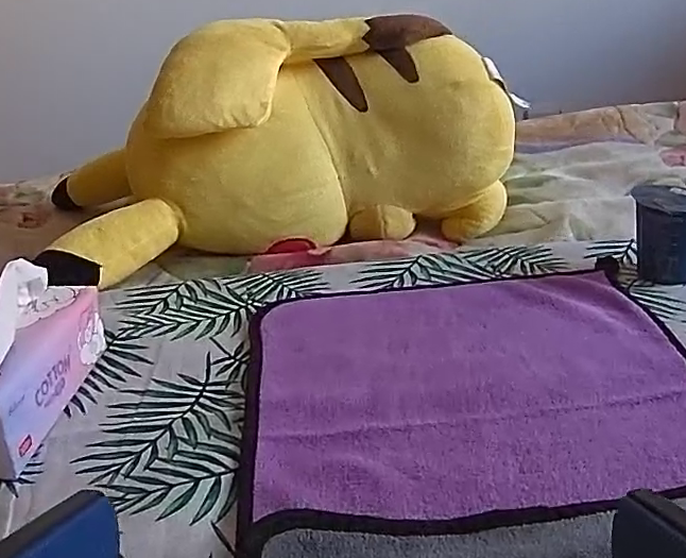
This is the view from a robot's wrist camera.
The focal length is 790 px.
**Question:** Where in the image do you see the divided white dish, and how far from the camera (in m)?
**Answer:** I don't see the divided white dish anywhere in the frame.

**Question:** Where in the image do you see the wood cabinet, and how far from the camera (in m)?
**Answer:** I'd need a view that shows the wood cabinet, and this one doesn't.

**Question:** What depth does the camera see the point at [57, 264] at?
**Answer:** Looks like 0.620 meters.

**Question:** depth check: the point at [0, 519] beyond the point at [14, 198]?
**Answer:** No.

